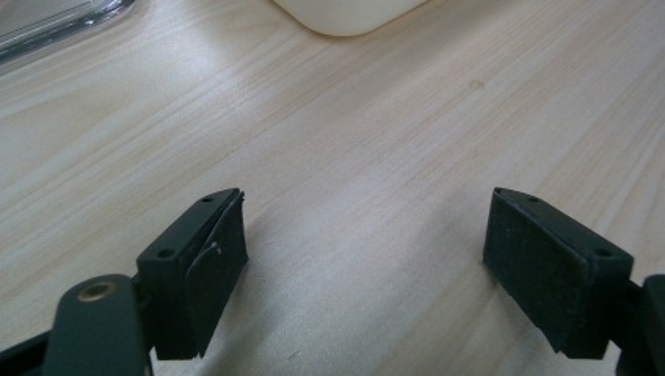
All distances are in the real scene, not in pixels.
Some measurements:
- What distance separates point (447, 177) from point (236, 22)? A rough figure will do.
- About 12 cm
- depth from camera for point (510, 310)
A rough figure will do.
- About 10 cm
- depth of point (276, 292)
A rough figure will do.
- About 10 cm
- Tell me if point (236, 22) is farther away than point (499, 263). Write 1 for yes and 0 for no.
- 1
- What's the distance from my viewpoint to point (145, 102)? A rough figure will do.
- About 13 cm
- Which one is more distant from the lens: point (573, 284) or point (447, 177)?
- Point (447, 177)
